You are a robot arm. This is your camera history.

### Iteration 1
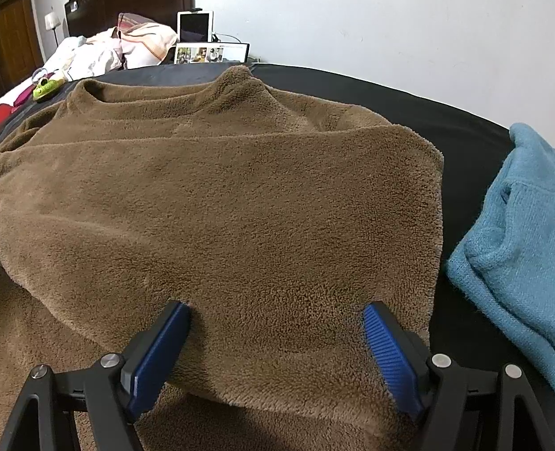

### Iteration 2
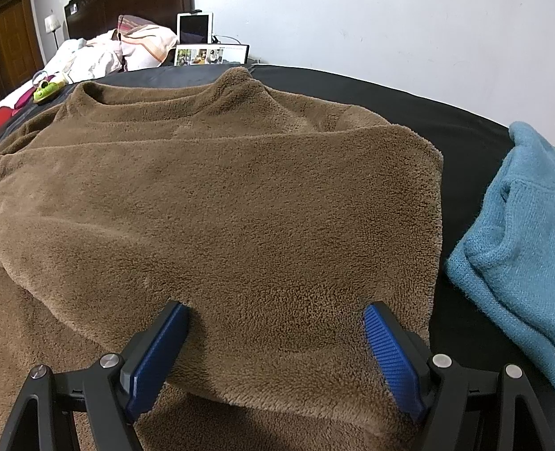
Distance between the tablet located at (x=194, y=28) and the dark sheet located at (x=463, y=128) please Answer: Approximately 89.6 centimeters.
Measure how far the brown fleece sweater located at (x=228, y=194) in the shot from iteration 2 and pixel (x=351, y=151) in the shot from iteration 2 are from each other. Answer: Approximately 7.4 centimeters.
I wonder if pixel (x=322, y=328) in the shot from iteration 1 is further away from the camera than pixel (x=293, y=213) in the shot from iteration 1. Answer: No.
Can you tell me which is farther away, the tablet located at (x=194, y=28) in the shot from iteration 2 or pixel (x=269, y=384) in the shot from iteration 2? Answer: The tablet located at (x=194, y=28) in the shot from iteration 2.
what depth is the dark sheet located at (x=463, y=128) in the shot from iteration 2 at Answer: Approximately 28.0 centimeters.
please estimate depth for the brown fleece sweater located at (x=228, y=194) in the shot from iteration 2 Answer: Approximately 14.9 centimeters.
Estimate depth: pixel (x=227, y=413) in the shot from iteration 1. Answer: Approximately 8.9 centimeters.
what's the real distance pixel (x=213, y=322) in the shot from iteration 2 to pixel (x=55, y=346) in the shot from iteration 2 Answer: Approximately 9.2 centimeters.
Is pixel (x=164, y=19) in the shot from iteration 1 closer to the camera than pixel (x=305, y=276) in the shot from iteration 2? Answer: No.
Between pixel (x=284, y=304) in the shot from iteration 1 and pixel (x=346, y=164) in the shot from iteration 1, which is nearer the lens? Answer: Pixel (x=284, y=304) in the shot from iteration 1.
